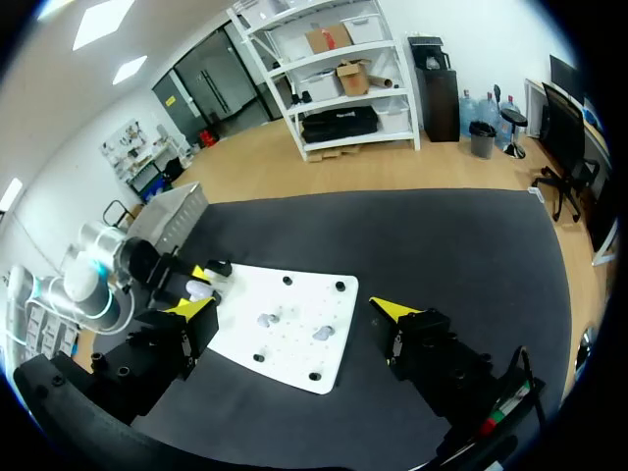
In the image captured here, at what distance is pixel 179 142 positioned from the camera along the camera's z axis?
4.100 meters

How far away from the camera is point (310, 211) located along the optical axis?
0.402m

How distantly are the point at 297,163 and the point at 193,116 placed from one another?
11.437ft

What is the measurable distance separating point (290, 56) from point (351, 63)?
0.640 m

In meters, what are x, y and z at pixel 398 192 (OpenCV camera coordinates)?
(0.180, -0.067, 0.347)

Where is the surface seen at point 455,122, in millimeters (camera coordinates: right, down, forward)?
(1445, -998, 1334)

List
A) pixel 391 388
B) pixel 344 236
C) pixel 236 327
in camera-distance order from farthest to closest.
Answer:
pixel 344 236
pixel 236 327
pixel 391 388

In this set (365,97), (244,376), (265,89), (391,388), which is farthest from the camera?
(265,89)

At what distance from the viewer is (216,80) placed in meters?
3.149

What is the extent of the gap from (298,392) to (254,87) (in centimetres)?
426.8

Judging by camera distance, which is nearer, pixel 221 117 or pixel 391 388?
pixel 391 388

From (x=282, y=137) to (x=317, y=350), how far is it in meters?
3.041

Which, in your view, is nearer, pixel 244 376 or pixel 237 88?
pixel 244 376

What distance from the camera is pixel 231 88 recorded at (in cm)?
329.2

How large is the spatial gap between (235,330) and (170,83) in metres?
5.282

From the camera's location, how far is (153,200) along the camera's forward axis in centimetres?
68.1

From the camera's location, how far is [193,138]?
4271 millimetres

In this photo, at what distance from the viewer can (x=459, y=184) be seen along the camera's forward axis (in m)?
1.181

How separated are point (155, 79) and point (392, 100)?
503.8 cm

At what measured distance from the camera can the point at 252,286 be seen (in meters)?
0.326

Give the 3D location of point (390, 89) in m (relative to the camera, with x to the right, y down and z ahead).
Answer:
(0.720, -1.122, 1.279)

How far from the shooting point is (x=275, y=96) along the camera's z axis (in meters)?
1.596

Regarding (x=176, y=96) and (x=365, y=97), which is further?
(x=176, y=96)
